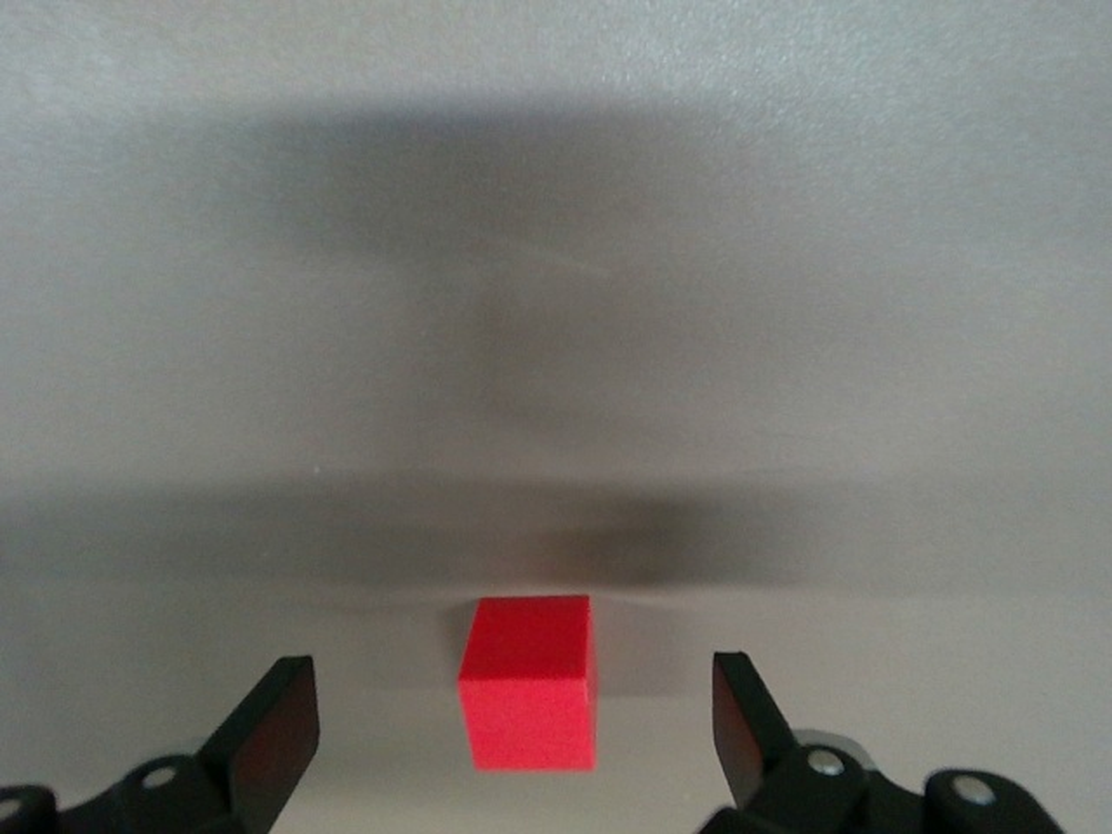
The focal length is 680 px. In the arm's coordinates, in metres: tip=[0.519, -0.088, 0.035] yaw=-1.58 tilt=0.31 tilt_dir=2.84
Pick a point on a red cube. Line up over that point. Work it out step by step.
Red cube: at (527, 673)
Going straight down, the gripper lands at: (535, 558)
Offset right in the image ≈ 0.001 m
Offset up in the image ≈ -0.016 m
Image right, in the arm's axes = (cos(yaw), sin(yaw)) = (cos(-1.58), sin(-1.58)) = (-0.009, -1.000)
Image up, in the arm's axes = (-sin(yaw), cos(yaw)) = (1.000, -0.009)
Move = offset right * image right + offset up * image up = 0.001 * (-0.009, -1.000) + (-0.016) * (1.000, -0.009) = (-0.016, -0.001) m
New position = tip + move = (0.519, -0.088) + (-0.016, -0.001) = (0.503, -0.089) m
Distance to move = sqrt((-0.016)^2 + (-0.001)^2) = 0.016 m
Already lined up (within 0.02 m)? 0.016 < 0.02, so yes
